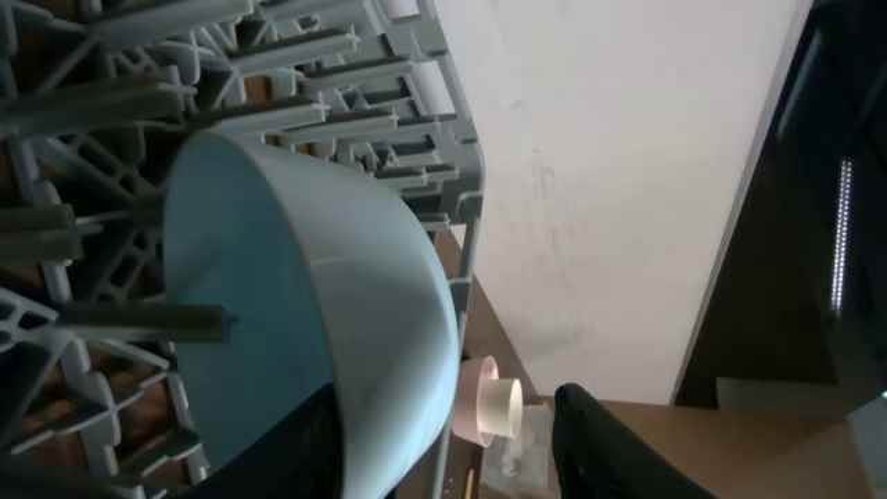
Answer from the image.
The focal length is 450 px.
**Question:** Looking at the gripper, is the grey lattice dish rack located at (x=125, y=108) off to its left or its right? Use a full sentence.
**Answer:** With the gripper as reference, the grey lattice dish rack located at (x=125, y=108) sits to the left.

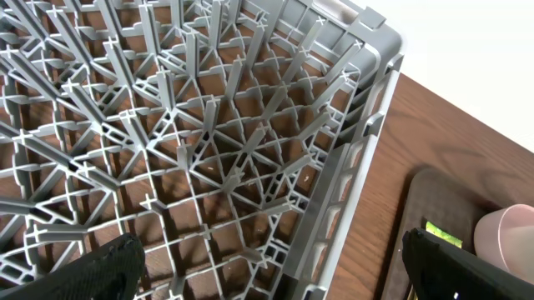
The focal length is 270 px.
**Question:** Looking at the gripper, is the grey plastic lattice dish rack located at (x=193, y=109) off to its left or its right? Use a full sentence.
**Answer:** With the gripper as reference, the grey plastic lattice dish rack located at (x=193, y=109) sits to the left.

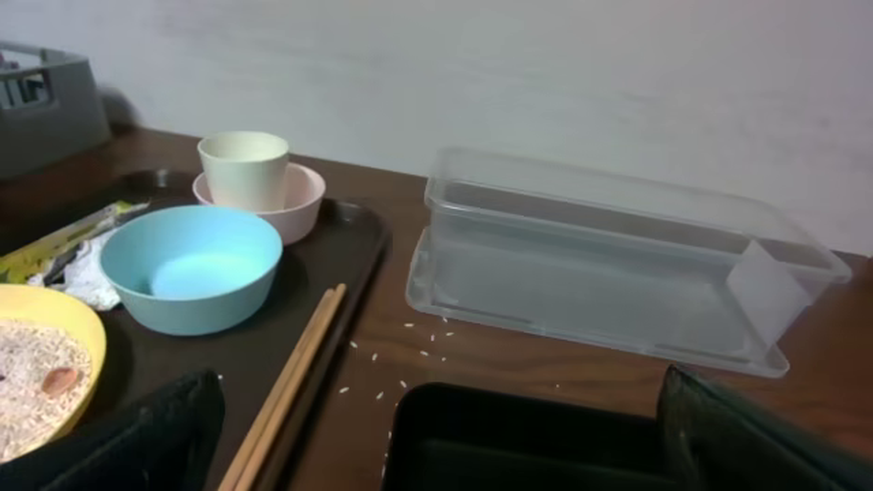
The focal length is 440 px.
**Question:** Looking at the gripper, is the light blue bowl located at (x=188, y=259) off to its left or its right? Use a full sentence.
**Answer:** With the gripper as reference, the light blue bowl located at (x=188, y=259) sits to the left.

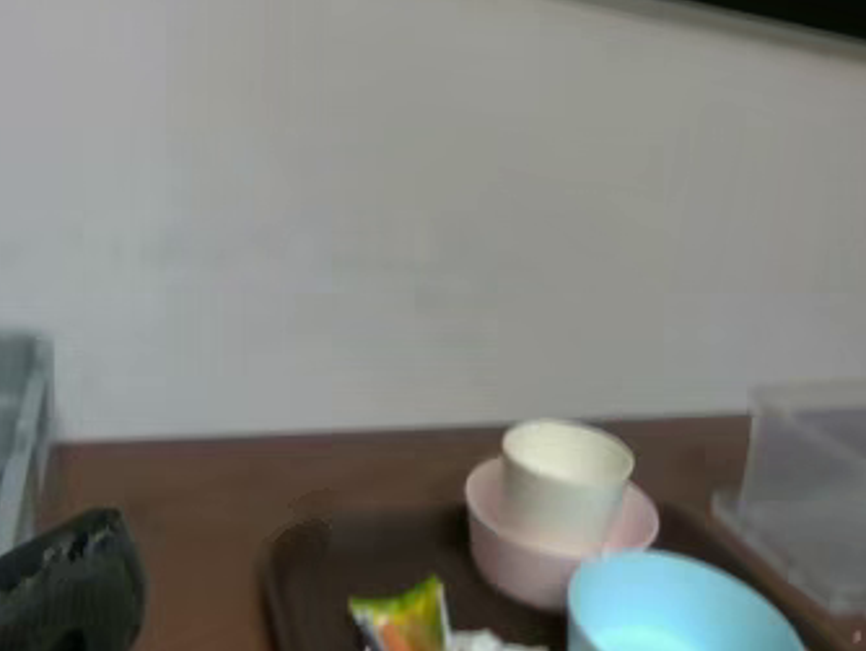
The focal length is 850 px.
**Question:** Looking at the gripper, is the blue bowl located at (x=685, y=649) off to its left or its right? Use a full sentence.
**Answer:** With the gripper as reference, the blue bowl located at (x=685, y=649) sits to the right.

